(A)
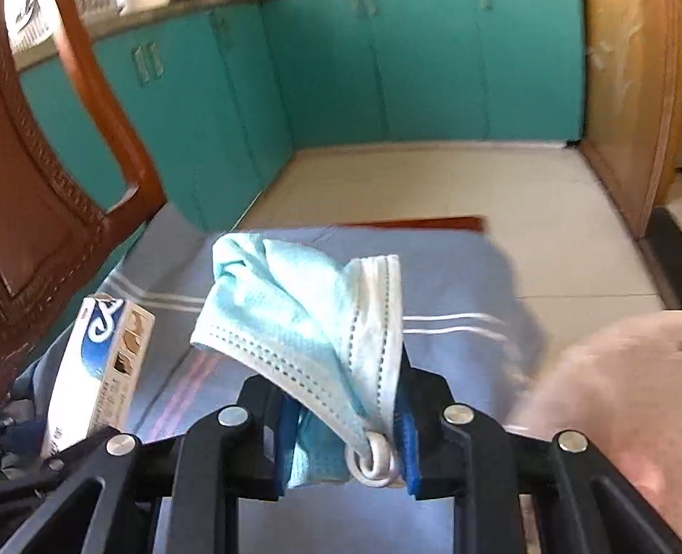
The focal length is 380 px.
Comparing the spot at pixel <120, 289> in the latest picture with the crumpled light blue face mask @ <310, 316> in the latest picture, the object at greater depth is the spot at pixel <120, 289> in the latest picture.
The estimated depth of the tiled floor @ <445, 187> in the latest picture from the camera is 51in.
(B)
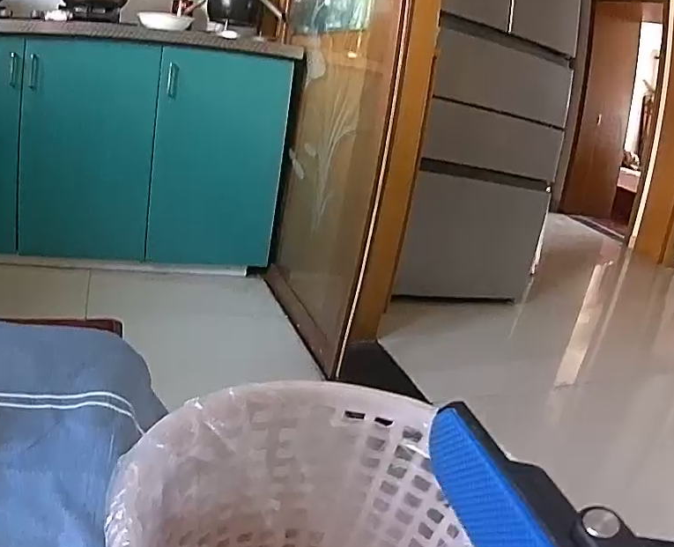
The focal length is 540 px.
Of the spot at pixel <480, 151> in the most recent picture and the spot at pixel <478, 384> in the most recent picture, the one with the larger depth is the spot at pixel <480, 151> in the most recent picture.
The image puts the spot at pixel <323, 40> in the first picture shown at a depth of 51in.
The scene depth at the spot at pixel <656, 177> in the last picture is 148in.
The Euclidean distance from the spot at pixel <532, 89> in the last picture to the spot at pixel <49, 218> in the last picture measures 69in.
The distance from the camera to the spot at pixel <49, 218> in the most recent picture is 60in.
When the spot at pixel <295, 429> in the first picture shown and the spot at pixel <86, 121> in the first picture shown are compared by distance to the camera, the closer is the spot at pixel <295, 429> in the first picture shown.
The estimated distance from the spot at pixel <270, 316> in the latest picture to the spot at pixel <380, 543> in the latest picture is 49in.
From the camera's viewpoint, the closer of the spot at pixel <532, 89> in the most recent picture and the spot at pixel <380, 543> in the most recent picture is the spot at pixel <380, 543> in the most recent picture.
